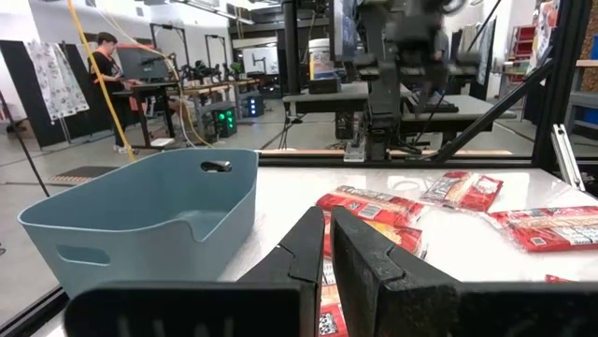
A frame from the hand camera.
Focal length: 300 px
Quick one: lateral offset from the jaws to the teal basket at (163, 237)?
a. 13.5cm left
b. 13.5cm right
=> a
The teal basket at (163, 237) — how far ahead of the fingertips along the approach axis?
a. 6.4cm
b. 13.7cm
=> b
